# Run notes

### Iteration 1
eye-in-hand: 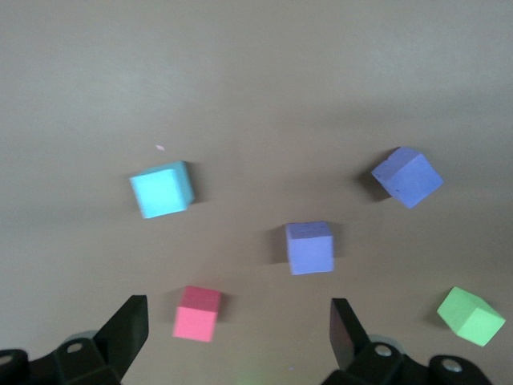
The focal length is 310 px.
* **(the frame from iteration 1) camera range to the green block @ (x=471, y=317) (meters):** 0.503
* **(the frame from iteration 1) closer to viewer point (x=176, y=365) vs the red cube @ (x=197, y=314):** red cube @ (x=197, y=314)

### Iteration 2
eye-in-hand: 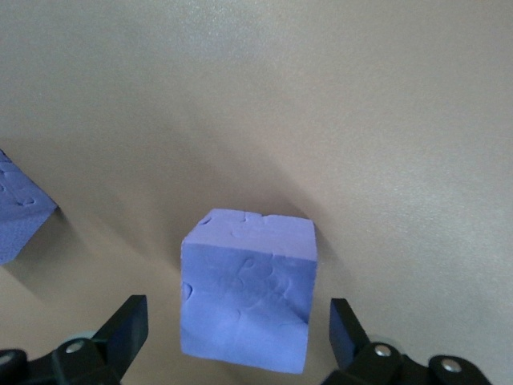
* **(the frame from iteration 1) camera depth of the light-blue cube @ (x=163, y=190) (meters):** 0.427

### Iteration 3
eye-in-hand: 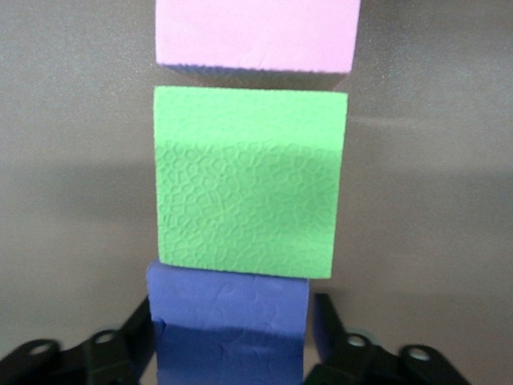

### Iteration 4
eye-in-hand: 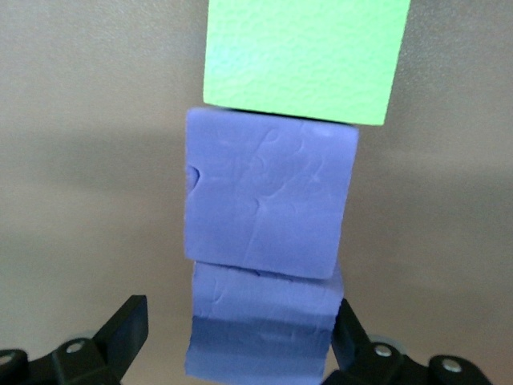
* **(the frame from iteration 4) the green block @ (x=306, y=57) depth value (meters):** 0.098
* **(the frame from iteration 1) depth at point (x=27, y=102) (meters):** 0.440
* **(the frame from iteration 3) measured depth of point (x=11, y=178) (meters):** 0.174
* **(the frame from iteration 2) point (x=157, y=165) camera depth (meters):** 0.189
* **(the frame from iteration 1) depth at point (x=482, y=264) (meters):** 0.545
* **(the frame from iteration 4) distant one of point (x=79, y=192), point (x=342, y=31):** point (x=79, y=192)
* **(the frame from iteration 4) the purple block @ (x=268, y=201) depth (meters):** 0.111
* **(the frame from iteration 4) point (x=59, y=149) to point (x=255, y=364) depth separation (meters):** 0.043
